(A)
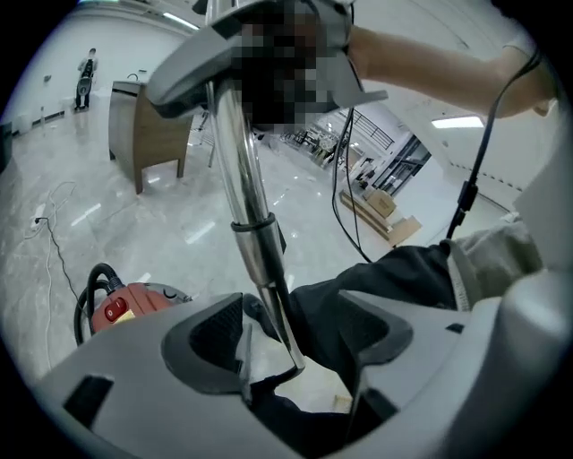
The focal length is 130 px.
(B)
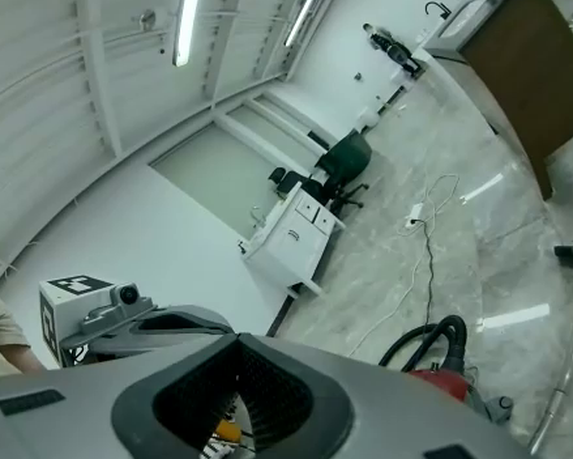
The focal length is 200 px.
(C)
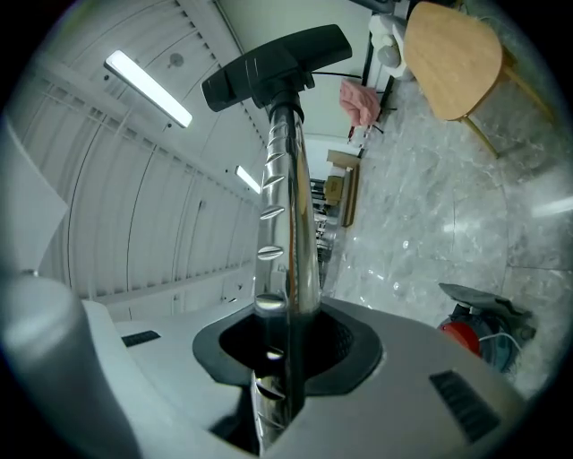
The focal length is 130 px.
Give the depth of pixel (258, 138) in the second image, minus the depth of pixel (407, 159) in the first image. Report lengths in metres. -1.784 meters
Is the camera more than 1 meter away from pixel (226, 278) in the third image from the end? no
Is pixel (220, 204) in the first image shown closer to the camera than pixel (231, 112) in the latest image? yes
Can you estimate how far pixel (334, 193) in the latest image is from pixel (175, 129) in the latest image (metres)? about 4.806 meters
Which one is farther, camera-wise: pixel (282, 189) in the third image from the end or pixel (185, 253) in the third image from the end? pixel (282, 189) in the third image from the end
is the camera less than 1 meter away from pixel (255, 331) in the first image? yes
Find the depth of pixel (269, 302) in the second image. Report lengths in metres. about 2.095 meters
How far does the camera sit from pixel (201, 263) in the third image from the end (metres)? about 0.703 meters
